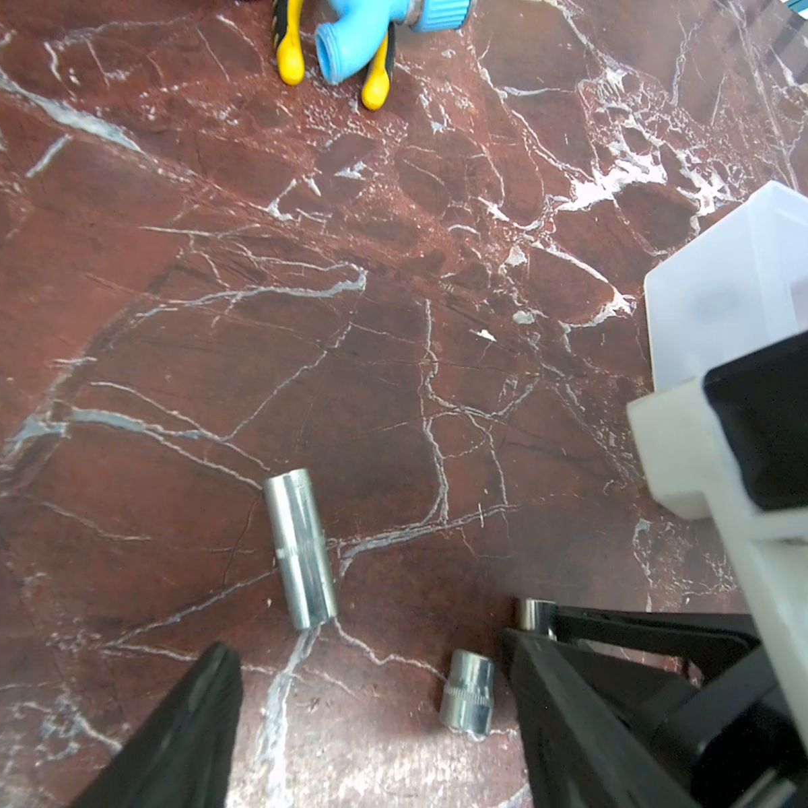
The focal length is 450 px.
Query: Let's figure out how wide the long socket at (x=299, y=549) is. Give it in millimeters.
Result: 16 millimeters.
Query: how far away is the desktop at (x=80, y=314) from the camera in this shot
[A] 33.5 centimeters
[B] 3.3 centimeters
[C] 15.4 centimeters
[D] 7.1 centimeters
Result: C
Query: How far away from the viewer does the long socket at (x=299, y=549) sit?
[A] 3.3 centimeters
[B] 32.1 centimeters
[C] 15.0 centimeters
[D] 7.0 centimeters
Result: C
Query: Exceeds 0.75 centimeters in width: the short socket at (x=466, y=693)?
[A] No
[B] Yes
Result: B
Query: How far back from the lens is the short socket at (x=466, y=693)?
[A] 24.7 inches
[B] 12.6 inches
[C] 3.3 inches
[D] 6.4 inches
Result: D
